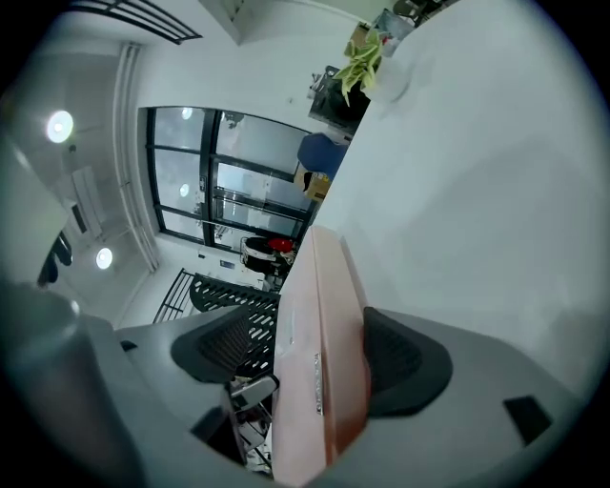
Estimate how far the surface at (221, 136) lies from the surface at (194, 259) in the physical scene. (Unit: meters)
3.62 metres.
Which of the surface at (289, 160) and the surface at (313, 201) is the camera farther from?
The surface at (313, 201).
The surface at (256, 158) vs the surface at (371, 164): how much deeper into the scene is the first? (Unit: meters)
2.44 metres.
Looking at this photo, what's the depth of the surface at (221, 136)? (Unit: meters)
2.26 metres.
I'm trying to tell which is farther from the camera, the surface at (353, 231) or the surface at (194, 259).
The surface at (194, 259).
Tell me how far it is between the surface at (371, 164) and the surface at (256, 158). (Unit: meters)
3.08 metres.
